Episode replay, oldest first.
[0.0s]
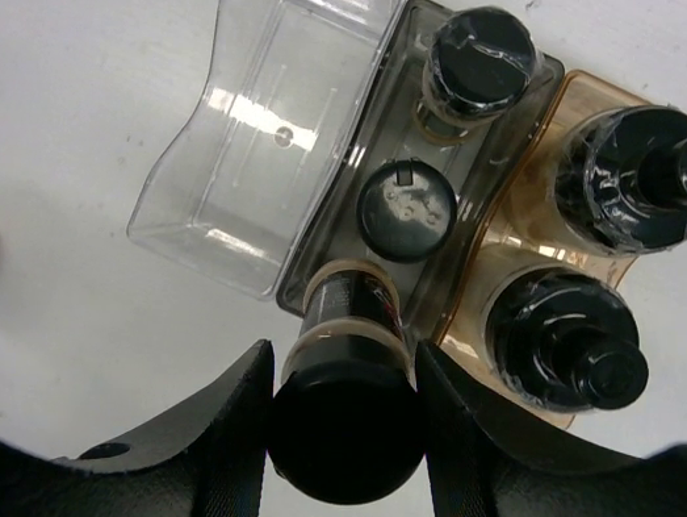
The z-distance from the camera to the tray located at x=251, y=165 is 313 millimeters.
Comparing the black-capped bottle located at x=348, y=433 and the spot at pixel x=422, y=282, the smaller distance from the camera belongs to the black-capped bottle located at x=348, y=433.
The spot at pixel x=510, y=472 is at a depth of 59 millimeters.
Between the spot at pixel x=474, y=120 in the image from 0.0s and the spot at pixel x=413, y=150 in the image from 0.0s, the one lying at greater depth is the spot at pixel x=413, y=150 in the image from 0.0s.
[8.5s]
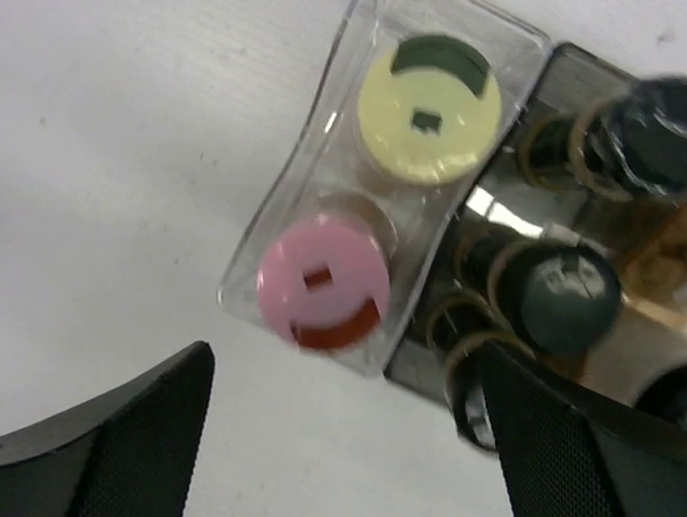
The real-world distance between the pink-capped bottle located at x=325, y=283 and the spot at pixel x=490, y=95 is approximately 81 millimeters.
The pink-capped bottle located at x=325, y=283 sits 176 millimeters from the camera.
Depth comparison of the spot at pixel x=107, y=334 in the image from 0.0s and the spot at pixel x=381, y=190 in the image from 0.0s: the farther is the spot at pixel x=107, y=334 in the image from 0.0s.
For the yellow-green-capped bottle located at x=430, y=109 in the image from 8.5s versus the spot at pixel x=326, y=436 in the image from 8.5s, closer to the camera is the yellow-green-capped bottle located at x=430, y=109 in the image from 8.5s.
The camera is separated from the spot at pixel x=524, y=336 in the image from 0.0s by 199 millimeters.
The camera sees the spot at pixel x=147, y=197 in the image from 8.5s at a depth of 283 millimeters.
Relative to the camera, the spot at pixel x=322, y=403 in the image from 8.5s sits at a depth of 300 millimeters.
